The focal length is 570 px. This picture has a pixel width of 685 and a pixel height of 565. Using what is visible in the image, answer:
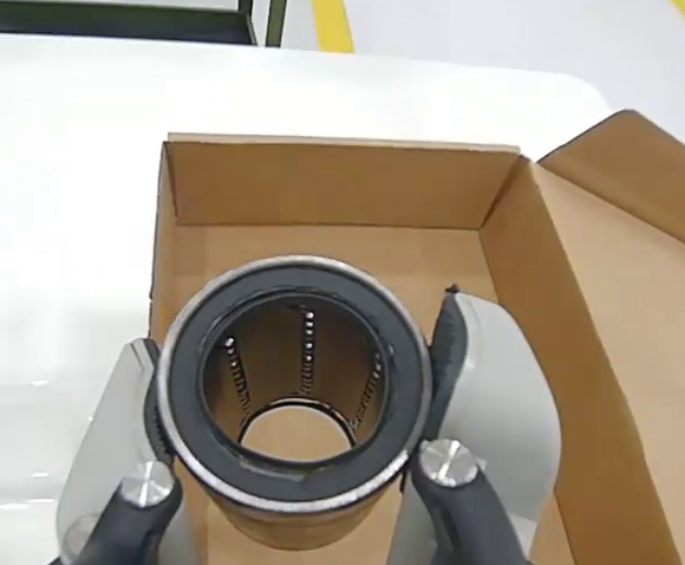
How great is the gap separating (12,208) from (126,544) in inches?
13.21

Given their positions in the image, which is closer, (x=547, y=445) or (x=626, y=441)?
(x=547, y=445)

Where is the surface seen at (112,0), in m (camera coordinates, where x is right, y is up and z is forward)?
(-0.602, 0.733, 1.500)

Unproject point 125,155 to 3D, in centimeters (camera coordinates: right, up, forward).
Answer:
(-14.9, 8.6, 38.7)

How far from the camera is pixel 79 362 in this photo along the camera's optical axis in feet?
0.97

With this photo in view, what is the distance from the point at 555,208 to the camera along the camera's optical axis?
1.061ft

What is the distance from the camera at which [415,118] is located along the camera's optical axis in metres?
0.45

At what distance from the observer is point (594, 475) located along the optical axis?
264mm

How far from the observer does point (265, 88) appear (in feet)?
1.47

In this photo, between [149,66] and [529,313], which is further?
[149,66]

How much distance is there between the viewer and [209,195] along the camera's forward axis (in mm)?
339

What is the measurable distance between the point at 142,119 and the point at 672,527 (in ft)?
1.31

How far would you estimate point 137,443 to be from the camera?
9.5 centimetres

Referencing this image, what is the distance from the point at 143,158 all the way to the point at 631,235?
323 millimetres

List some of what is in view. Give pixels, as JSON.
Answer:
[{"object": "metal cylindrical bearing", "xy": [295, 403]}]

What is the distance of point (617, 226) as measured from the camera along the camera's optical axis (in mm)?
359

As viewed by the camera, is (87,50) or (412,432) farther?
(87,50)

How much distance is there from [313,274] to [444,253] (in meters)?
0.27
